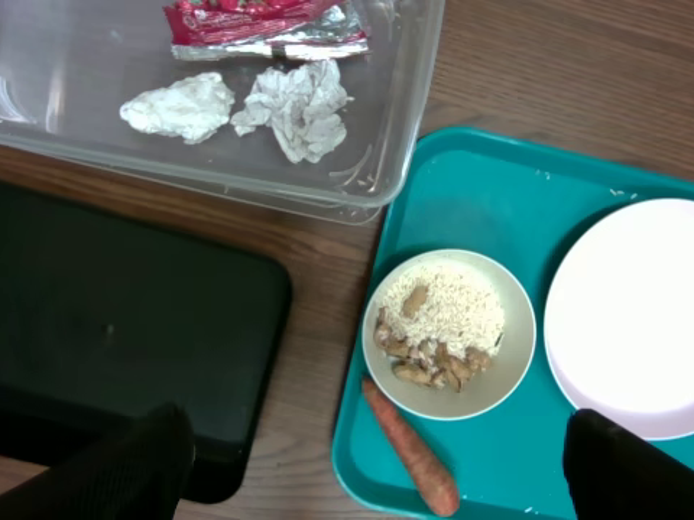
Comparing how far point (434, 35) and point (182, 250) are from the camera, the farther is point (182, 250).
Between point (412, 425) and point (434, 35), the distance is 28 centimetres.
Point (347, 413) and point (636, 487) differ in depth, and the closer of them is point (636, 487).
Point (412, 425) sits 37 centimetres from the camera.
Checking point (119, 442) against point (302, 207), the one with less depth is point (119, 442).
